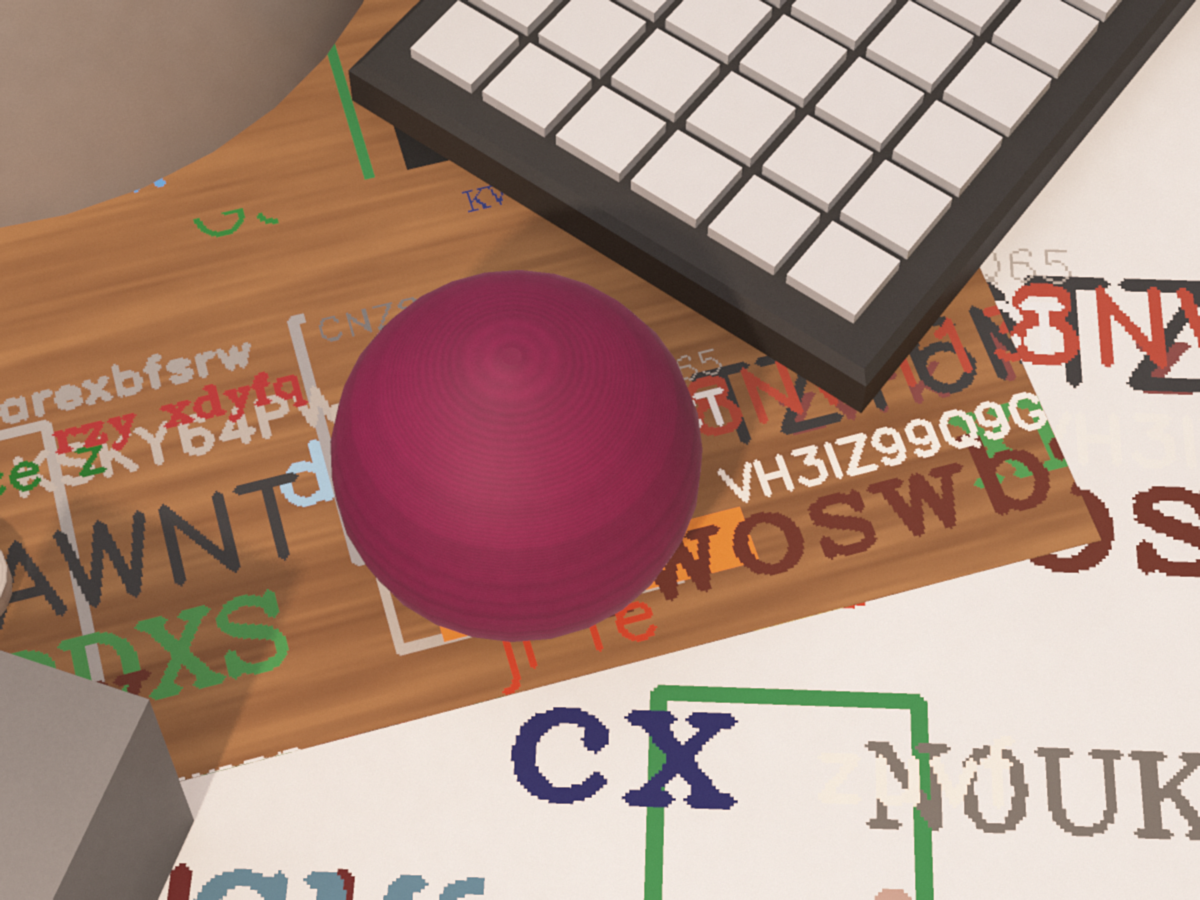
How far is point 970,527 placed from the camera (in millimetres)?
474

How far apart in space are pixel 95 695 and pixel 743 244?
0.16 meters

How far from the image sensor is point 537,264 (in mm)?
505

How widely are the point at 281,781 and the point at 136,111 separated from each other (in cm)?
14.1

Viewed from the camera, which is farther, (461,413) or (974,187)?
(974,187)

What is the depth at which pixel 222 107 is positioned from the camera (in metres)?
0.51

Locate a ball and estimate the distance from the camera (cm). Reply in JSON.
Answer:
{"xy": [516, 456], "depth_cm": 41.0}

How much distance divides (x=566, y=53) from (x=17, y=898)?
218 millimetres

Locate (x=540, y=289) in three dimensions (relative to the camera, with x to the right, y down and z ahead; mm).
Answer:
(-10, -28, 427)

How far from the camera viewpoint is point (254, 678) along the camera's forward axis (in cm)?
45.8

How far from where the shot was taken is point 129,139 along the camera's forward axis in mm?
499

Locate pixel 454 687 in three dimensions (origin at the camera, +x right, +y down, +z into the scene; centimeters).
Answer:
(-2.7, 4.4, 45.7)

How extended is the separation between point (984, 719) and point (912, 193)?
0.11 m

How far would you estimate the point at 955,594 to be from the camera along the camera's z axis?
46.7 centimetres

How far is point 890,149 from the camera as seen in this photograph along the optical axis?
503mm

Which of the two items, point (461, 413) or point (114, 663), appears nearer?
point (461, 413)

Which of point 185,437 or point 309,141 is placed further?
point 309,141

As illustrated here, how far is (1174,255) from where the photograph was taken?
0.51 metres
